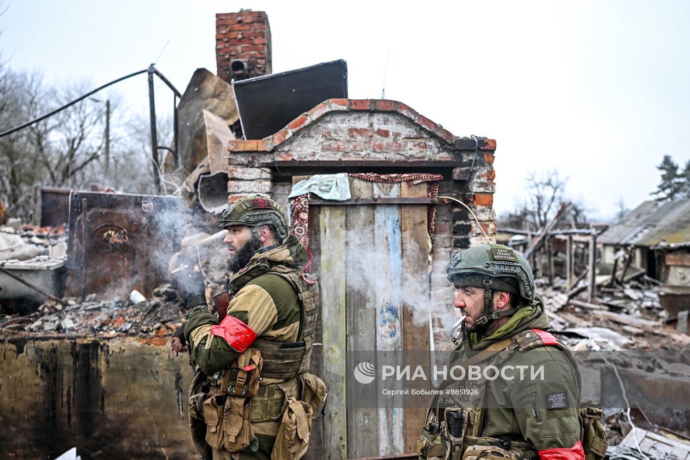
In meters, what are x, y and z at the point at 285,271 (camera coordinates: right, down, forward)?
(-0.37, 0.26, 2.40)

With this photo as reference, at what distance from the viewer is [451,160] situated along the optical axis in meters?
3.50

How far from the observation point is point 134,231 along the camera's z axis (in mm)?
4281

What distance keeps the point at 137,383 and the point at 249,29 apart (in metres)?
4.71

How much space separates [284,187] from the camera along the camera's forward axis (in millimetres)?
3607

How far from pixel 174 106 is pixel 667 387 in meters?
7.63

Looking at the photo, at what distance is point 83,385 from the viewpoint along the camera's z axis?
11.5 ft

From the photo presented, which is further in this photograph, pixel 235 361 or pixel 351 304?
pixel 351 304

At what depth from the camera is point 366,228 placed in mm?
3455

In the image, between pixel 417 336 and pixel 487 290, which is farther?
pixel 417 336

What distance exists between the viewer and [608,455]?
3.64m

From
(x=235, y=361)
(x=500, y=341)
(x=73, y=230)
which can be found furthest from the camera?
(x=73, y=230)

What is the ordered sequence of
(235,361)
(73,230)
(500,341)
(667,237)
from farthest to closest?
1. (667,237)
2. (73,230)
3. (235,361)
4. (500,341)

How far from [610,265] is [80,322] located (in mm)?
28744

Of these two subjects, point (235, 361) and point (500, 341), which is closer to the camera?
point (500, 341)

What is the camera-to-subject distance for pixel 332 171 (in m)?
3.63

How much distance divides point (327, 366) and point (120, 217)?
2808mm

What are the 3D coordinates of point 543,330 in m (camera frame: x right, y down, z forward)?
(0.91, 0.46, 1.78)

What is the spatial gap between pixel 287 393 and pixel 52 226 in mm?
7129

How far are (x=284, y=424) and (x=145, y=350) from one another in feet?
6.30

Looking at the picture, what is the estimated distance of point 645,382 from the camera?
483 cm

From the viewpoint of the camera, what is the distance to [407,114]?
138 inches

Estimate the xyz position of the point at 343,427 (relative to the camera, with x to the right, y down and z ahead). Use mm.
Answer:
(-11, 1727, 3396)
